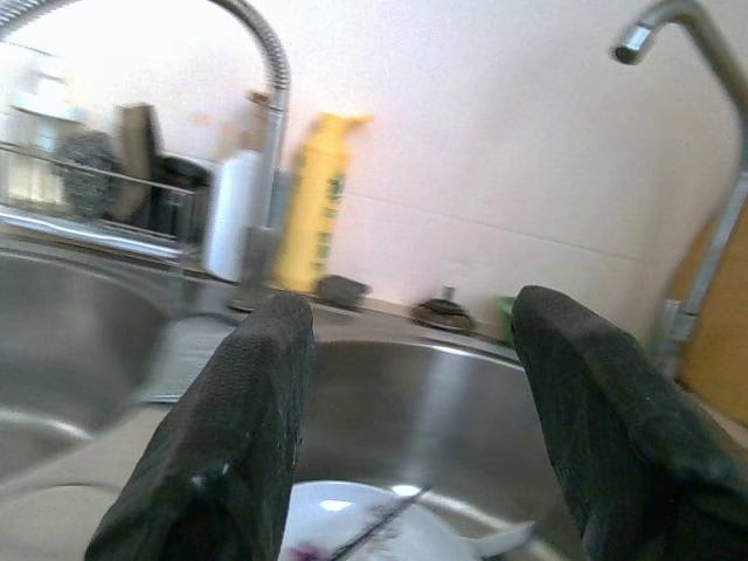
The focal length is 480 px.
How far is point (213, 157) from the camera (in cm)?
52.1
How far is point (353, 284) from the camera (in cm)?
53.6
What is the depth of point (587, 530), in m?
0.07
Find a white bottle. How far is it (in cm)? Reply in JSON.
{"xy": [237, 207], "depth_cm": 46.6}
